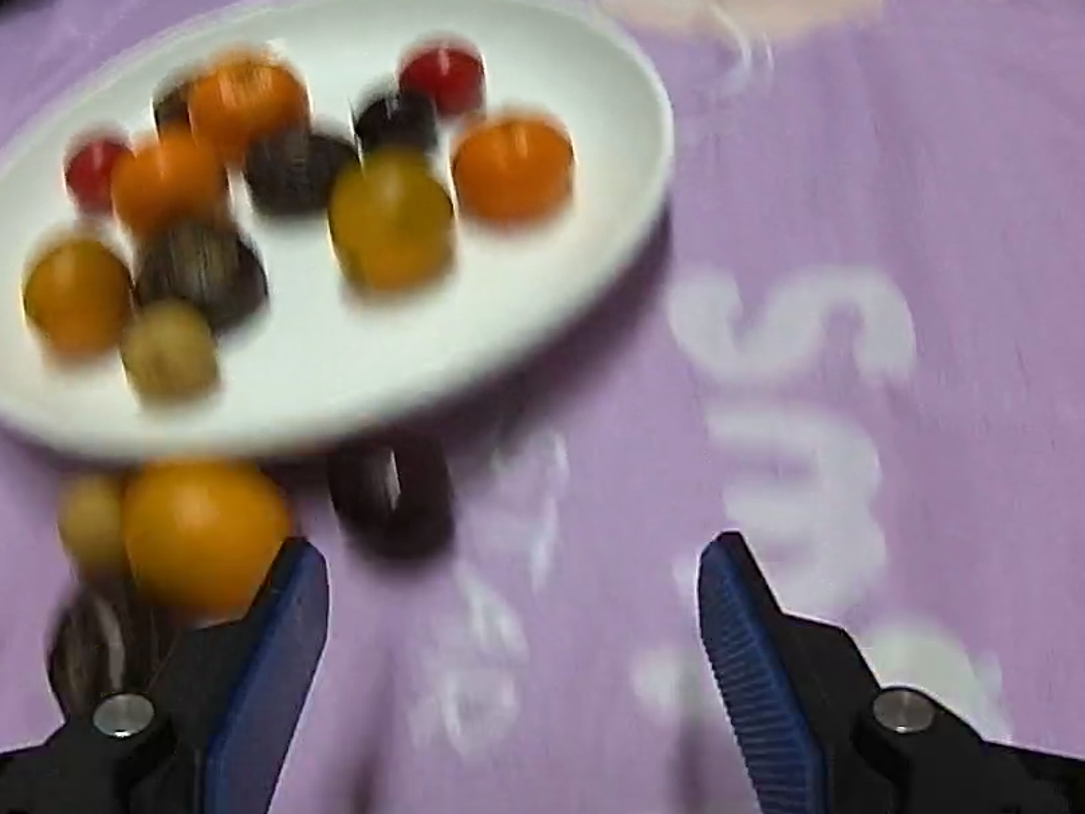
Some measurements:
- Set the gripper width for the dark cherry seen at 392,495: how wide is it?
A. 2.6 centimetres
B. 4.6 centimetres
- A.
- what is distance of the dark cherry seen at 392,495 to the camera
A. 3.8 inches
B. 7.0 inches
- B.
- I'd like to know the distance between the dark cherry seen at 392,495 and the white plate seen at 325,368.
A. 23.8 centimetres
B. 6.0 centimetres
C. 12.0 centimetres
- B.
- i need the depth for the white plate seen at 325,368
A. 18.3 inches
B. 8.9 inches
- B.
